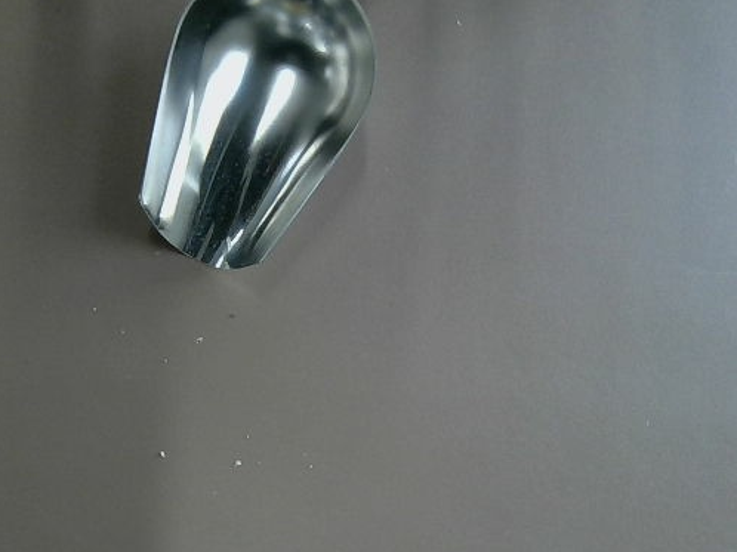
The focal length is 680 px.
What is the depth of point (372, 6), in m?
0.366
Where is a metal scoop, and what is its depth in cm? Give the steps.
Position in the image: (270, 68)
Edge pixels: (160, 97), (348, 138)
Size in the image = sqrt((348 - 160)^2 + (138 - 97)^2) = 192 px
Actual size: about 9.2 cm
Distance = focal length * actual size / size in the image = 680 * 9.2 / 192 = 32.6 cm
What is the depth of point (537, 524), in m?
0.366
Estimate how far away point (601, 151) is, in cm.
37.2
